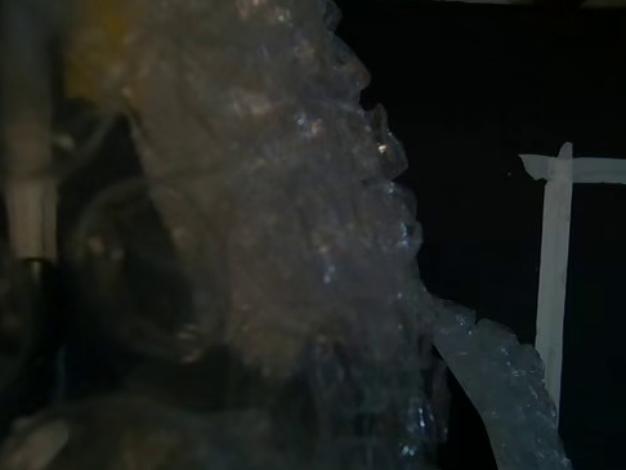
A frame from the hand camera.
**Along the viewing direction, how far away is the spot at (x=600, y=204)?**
approx. 62.4 centimetres

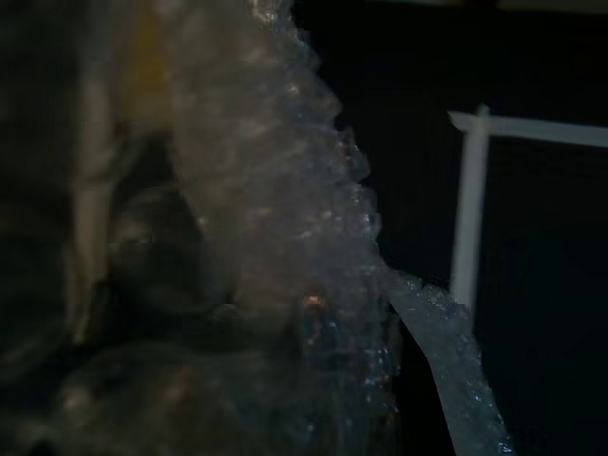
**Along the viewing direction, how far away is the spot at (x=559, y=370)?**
approx. 57.2 centimetres

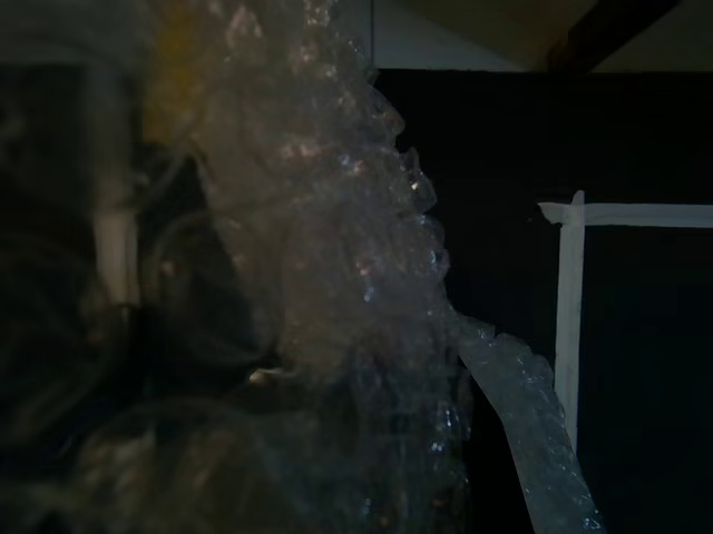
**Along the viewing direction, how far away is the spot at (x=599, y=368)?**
approx. 62.1 centimetres

